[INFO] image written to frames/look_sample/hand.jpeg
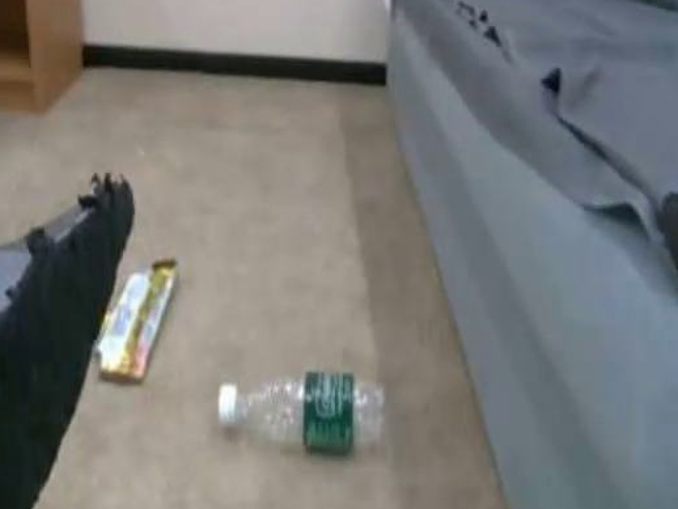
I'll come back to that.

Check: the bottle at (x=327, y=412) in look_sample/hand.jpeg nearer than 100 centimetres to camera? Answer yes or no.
Yes
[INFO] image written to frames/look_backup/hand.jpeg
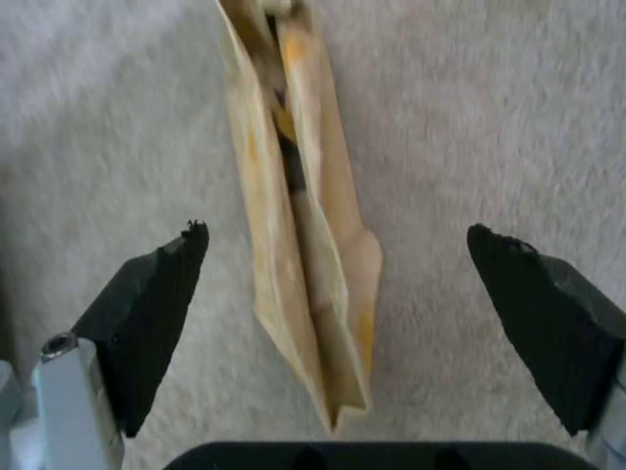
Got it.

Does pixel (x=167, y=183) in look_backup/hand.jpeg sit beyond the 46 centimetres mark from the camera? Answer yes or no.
No
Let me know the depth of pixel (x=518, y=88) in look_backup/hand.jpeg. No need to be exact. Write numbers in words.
Nineteen centimetres
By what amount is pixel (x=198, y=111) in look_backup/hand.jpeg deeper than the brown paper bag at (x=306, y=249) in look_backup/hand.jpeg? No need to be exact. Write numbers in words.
Six centimetres
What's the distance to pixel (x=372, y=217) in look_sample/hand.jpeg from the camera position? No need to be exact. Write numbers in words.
One hundred fifteen centimetres
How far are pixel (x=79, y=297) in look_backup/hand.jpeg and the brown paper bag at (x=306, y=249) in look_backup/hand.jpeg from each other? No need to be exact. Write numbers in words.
Nineteen centimetres
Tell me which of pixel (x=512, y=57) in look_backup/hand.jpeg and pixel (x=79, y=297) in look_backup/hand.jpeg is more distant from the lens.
Pixel (x=79, y=297) in look_backup/hand.jpeg
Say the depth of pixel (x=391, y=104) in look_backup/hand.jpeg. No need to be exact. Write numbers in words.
Twenty-one centimetres
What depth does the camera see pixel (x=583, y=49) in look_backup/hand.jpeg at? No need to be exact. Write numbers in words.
Nineteen centimetres
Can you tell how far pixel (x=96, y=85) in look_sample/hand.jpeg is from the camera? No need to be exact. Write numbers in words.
One hundred fifty-seven centimetres
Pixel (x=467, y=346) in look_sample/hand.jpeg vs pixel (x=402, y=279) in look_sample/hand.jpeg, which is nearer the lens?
Pixel (x=467, y=346) in look_sample/hand.jpeg
